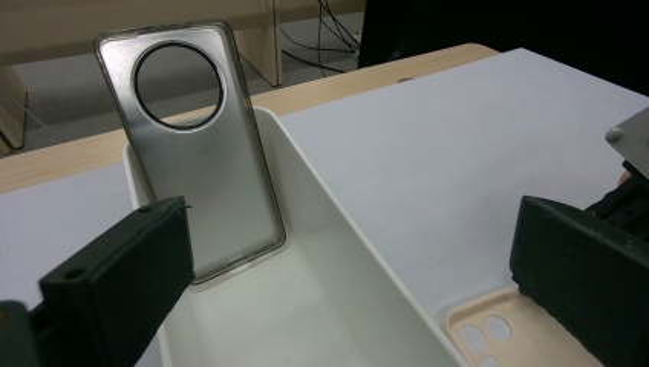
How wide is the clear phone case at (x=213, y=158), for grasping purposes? ~7.7 centimetres
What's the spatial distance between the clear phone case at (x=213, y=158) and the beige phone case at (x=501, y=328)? ~22.3 centimetres
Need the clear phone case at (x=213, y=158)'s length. ~16.4 centimetres
